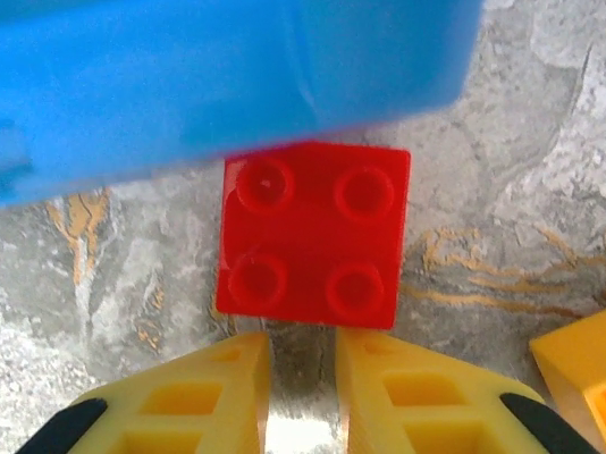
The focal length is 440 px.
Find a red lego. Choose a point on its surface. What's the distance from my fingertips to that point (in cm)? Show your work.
Where the fingertips would meet: at (302, 349), depth ≈ 9.3 cm
Red lego: at (312, 226), depth ≈ 8.0 cm
Ahead = object depth − fingertip depth = 8.0 − 9.3 = -1.3 cm
Right of the fingertips ≈ 0.2 cm
Down from the fingertips ≈ -2.7 cm
Straight-line distance = √(ahead² + right² + down²) = √((-1.3)² + 0.2² + (-2.7)²) = 3.0 cm
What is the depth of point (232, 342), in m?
0.083
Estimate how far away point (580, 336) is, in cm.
8.4
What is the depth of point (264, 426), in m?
0.089
